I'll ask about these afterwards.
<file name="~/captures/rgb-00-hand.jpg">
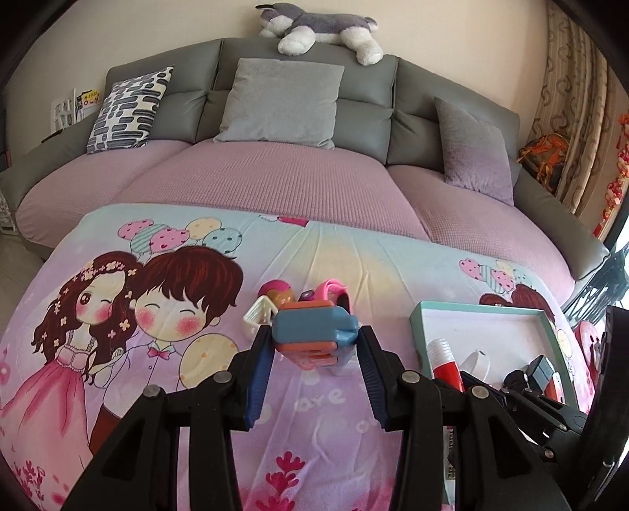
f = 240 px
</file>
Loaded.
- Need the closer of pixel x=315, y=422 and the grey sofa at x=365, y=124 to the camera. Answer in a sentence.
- Looking at pixel x=315, y=422 and the grey sofa at x=365, y=124, what sits nearer the lens is pixel x=315, y=422.
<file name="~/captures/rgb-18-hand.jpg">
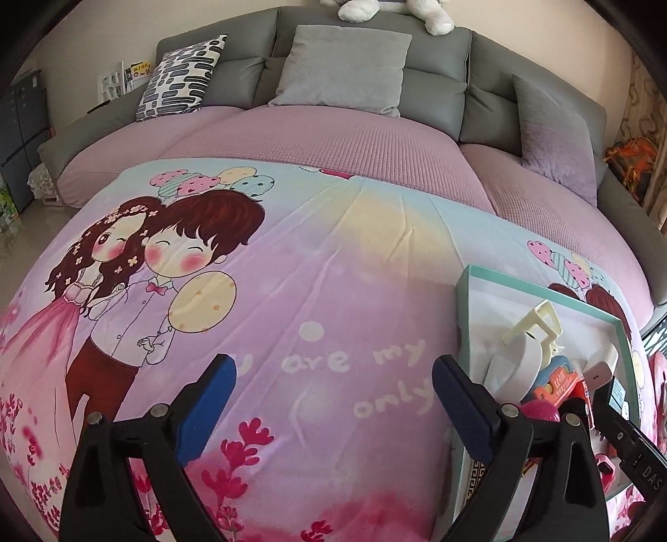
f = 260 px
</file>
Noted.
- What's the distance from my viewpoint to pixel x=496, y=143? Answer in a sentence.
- From the viewpoint of this photo, pixel x=496, y=143 is 656 millimeters away.
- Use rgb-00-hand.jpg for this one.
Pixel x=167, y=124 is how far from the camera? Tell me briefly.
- Pixel x=167, y=124 is at a depth of 736 millimeters.
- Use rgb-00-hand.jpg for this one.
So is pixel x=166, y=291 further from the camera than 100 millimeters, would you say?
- Yep
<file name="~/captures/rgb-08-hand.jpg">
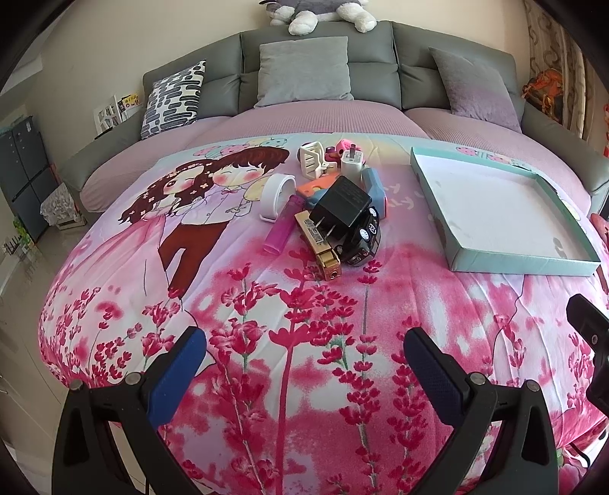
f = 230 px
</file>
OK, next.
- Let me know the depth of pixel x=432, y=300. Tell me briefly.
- In camera coordinates, pixel x=432, y=300 has a depth of 166 millimeters.
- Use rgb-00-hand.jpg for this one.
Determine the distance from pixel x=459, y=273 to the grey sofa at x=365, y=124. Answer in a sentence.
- The distance of pixel x=459, y=273 from the grey sofa at x=365, y=124 is about 716 millimeters.
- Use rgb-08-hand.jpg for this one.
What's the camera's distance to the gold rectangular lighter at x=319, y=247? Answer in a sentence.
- The scene depth at the gold rectangular lighter at x=319, y=247 is 202 millimeters.
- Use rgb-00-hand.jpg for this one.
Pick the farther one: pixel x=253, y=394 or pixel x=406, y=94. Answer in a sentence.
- Of pixel x=253, y=394 and pixel x=406, y=94, the one farther from the camera is pixel x=406, y=94.
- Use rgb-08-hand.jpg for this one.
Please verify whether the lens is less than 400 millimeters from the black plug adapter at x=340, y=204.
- Yep
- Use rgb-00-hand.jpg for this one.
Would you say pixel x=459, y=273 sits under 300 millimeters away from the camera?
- Nope
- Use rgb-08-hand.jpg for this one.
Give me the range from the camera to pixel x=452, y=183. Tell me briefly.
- The image puts pixel x=452, y=183 at a depth of 283 millimeters.
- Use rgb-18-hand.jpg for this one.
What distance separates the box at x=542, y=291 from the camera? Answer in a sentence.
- The box at x=542, y=291 lies at roughly 201 millimeters from the camera.
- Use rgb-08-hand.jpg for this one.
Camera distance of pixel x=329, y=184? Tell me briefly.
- Along the camera's viewing axis, pixel x=329, y=184 is 276 millimeters out.
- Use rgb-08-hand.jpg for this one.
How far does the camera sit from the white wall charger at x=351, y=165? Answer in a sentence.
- Along the camera's viewing axis, the white wall charger at x=351, y=165 is 276 millimeters out.
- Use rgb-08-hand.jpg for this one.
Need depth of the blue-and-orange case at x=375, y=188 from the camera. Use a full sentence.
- The distance between the camera and the blue-and-orange case at x=375, y=188 comes out to 227 millimeters.
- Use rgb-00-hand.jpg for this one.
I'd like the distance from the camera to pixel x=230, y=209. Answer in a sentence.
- Judging by eye, pixel x=230, y=209 is 409 millimeters from the camera.
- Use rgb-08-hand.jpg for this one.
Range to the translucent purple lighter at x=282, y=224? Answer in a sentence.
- The estimated depth of the translucent purple lighter at x=282, y=224 from the camera is 241 millimeters.
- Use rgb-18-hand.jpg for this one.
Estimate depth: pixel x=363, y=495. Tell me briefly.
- Pixel x=363, y=495 has a depth from the camera of 120 millimeters.
